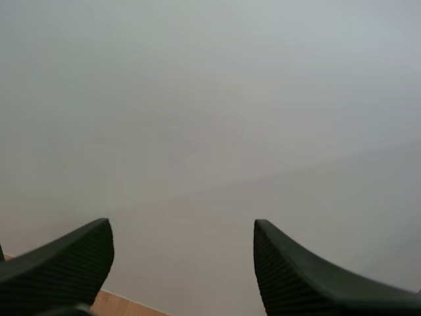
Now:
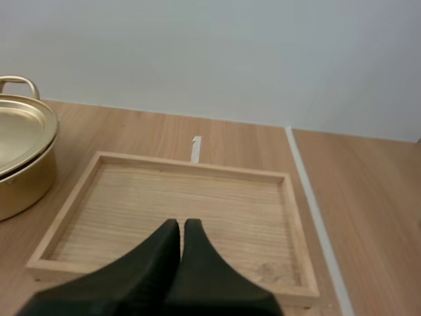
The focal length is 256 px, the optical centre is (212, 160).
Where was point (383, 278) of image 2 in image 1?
out of view
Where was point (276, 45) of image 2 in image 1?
[226, 282]
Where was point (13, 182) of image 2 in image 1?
out of view
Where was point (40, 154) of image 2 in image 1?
out of view
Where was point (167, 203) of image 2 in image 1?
out of view
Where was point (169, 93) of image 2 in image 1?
[136, 288]
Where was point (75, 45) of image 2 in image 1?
hidden
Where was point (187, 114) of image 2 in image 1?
[147, 305]
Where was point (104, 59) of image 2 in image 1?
hidden
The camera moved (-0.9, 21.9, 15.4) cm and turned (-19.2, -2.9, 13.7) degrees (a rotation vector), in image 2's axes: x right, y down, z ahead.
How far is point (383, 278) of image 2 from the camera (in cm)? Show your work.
Same point in image 1: out of view, so can't triangulate
Depth by eye ≈ 27.1 cm
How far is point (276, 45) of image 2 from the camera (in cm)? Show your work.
Same point in image 1: (226, 282)
Lens distortion: small
Corrected for the turn = (226, 282) rotated by (19.2, 2.9, -13.7) degrees = (254, 182)
Parallax in y = 182 − 45 = 137 px
Pixels from centre = 182 − 160 = 22 px
Depth = (focal length × move down − pixels from centre × move ahead) ÷ parallax = (256 × 21.9 − 22 × 15.4) ÷ 137 = (5606.4 − 338.8) ÷ 137 = 5267.6 ÷ 137 = 38.4 cm
